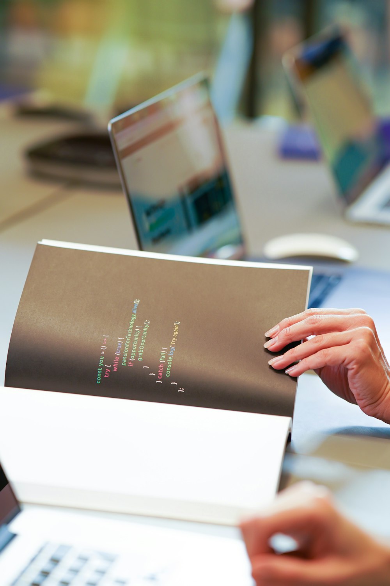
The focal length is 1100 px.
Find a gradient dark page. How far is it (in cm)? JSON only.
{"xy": [153, 329], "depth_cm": 95.4}
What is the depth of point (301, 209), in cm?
150.3
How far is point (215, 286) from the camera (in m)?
0.969
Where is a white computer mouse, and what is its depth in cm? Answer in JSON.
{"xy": [311, 247], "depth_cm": 131.5}
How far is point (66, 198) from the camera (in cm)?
155.1
